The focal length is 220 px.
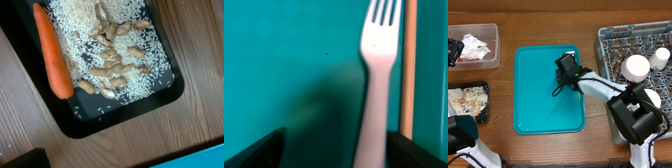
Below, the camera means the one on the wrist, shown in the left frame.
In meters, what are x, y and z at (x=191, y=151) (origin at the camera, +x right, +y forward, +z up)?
(0.132, 0.355, -0.112)

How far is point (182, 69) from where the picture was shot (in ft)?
1.060

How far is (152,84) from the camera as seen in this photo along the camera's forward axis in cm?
33.3

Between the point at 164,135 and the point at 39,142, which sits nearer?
the point at 164,135

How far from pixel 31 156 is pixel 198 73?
11.13 inches

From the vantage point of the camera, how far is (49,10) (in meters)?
0.325

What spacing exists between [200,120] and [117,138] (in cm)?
13.8

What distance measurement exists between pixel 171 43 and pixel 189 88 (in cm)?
7.5

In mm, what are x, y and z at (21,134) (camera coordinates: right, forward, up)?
(-141, 392, -81)

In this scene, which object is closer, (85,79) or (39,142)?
(85,79)

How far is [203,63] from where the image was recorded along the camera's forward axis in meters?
0.316

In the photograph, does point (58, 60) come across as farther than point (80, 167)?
No

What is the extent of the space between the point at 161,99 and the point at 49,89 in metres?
0.165

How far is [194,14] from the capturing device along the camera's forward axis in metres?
0.300

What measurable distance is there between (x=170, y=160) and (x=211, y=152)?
0.070 meters

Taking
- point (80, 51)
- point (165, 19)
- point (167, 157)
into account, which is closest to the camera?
point (165, 19)

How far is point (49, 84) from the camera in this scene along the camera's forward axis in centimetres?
33.9

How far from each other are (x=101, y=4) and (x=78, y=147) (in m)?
0.228

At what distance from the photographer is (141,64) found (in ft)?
1.072

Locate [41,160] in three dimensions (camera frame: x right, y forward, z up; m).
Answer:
(-0.028, 0.098, -0.031)

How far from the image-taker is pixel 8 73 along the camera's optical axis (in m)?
0.367

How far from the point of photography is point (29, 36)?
34.2 centimetres

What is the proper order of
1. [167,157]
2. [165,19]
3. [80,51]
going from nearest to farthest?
[165,19], [80,51], [167,157]
